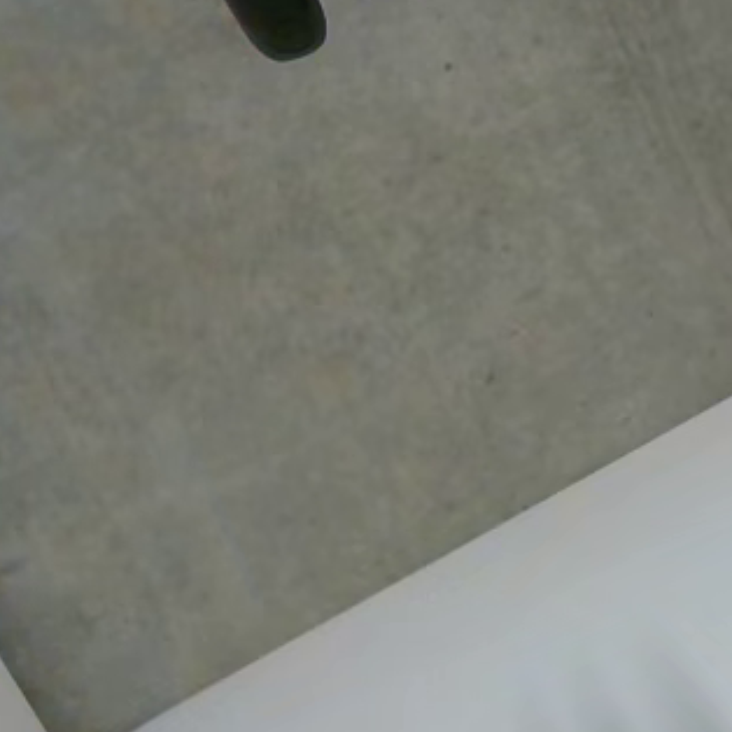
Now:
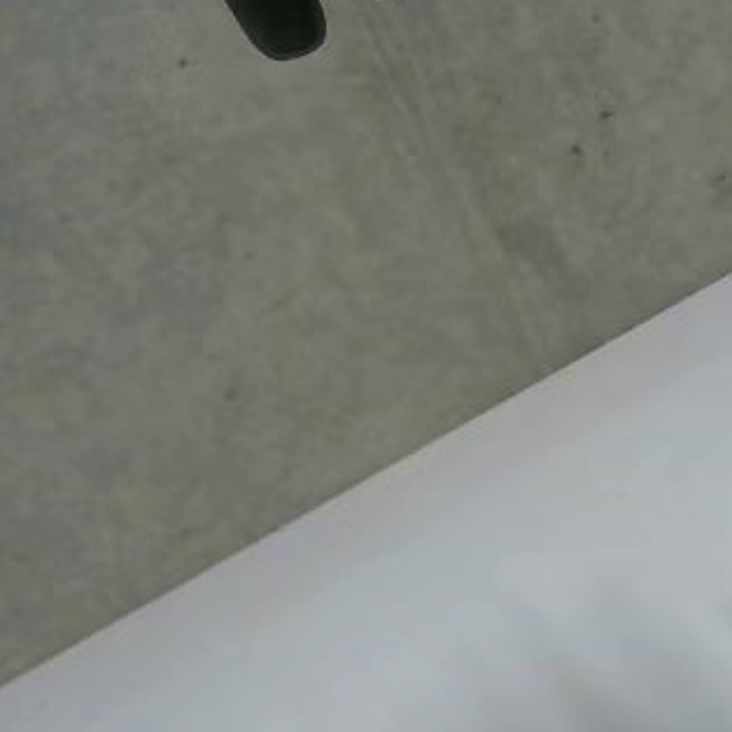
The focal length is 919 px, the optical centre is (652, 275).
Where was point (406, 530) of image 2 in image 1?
[668, 514]
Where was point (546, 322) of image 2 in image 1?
out of view
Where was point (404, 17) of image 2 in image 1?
[646, 15]
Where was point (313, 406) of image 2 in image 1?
[562, 391]
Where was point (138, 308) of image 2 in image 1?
[410, 296]
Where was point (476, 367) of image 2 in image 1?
[712, 357]
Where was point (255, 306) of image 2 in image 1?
[511, 295]
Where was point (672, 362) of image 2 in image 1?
out of view
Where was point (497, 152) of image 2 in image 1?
out of view
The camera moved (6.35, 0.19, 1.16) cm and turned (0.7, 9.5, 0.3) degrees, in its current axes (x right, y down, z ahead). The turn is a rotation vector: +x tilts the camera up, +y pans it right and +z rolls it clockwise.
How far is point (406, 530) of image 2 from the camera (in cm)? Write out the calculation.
Match in image 1: (668, 514)
Lens distortion: small
Without the rotation = (668, 514) rotated by (-0.7, -9.5, -0.3) degrees = (516, 529)
Parallax in x = 516 - 406 = 110 px
Pixels from centre = 516 - 652 = -136 px
Depth = (focal length × move right - pixels from centre × move ahead) / parallax = (919 × 6.35 - (-136) × 1.16) / 110 = (5835.65 - (-157.76)) / 110 = 5993.41 / 110 = 54.5 cm
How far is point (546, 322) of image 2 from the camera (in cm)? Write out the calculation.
Match in image 1: out of view, so can't triangulate
Depth by eye ≈ 72.9 cm
